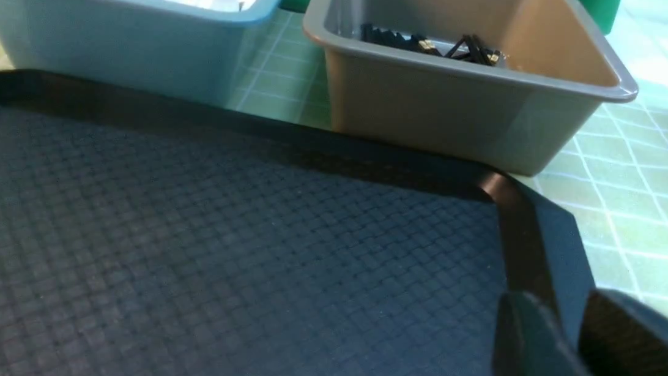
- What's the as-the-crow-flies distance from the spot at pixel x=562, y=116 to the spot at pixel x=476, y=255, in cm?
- 11.6 cm.
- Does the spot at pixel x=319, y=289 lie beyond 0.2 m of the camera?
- Yes.
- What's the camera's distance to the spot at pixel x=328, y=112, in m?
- 0.462 m.
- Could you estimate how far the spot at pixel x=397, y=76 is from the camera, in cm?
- 36.4 cm.
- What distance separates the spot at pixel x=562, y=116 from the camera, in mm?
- 371 mm.
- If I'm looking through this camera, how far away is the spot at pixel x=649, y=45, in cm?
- 72.9 cm.
